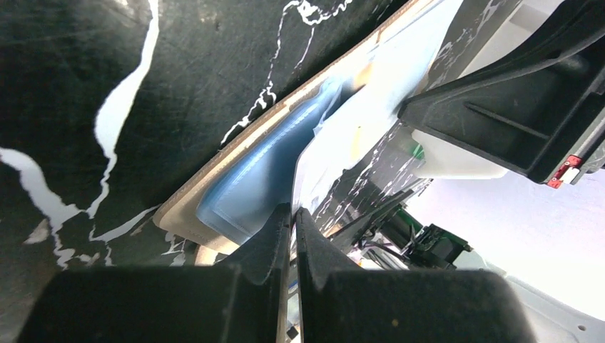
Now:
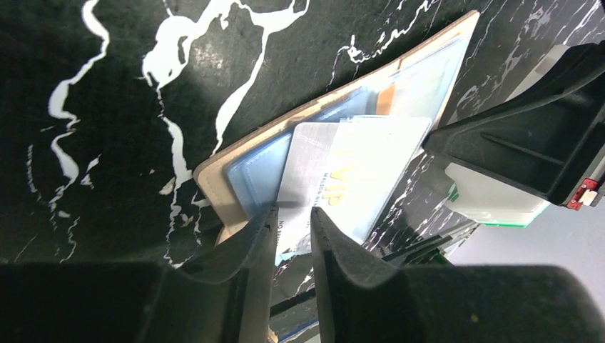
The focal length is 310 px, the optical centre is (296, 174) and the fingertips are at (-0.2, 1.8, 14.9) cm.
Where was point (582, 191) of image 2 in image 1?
[564, 169]
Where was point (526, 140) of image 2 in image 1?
[511, 110]
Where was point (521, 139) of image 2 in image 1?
[506, 109]
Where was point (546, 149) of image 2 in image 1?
[530, 121]
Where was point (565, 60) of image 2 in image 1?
[560, 15]
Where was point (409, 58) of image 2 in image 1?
[390, 28]
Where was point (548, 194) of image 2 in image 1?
[528, 171]
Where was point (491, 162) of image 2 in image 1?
[471, 135]
